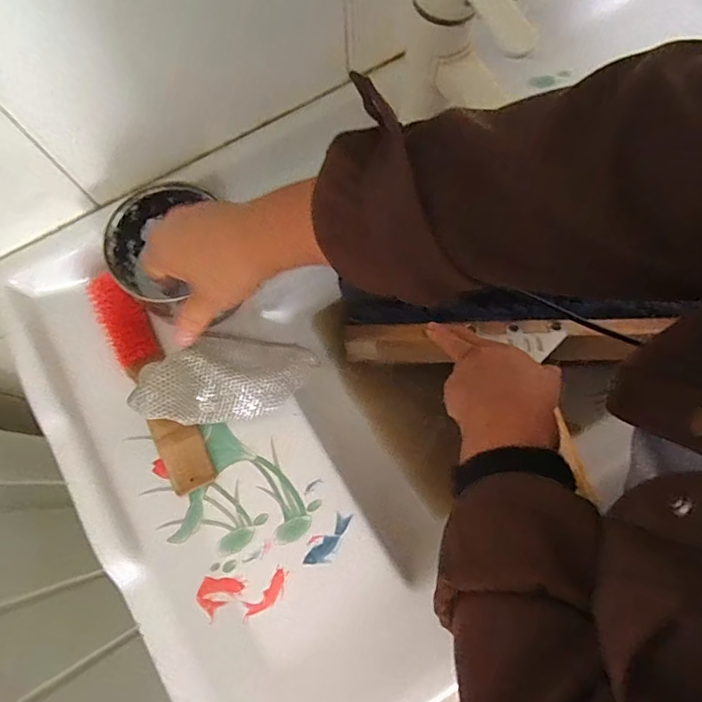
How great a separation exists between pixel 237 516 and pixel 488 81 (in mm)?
386

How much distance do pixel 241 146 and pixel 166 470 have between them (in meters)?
0.29

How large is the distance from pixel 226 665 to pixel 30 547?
22.1cm

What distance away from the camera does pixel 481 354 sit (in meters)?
0.40

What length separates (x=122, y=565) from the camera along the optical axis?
0.36 metres

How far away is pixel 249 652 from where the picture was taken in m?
0.35

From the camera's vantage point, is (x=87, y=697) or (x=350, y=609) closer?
(x=350, y=609)

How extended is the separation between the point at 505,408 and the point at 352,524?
0.15 meters

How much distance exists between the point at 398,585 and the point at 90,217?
39.5 centimetres

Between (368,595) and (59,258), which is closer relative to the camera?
(368,595)

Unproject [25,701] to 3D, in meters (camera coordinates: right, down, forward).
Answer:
(-0.241, 0.259, 0.353)

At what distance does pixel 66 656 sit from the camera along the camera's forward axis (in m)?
0.53

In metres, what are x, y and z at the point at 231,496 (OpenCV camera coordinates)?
(-0.097, 0.119, 0.388)

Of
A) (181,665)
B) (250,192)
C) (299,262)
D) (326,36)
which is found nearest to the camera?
(299,262)

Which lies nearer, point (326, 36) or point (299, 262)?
point (299, 262)

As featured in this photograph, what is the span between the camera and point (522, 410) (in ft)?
1.09

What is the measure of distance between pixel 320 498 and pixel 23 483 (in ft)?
1.00

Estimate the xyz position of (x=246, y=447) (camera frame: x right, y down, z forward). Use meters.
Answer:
(-0.087, 0.081, 0.399)

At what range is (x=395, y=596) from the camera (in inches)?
14.40

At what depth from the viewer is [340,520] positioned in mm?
385

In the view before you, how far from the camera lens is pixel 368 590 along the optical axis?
0.37m

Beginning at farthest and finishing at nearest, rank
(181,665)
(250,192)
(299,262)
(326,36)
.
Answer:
(250,192) → (326,36) → (181,665) → (299,262)

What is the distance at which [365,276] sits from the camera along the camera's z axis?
281 mm
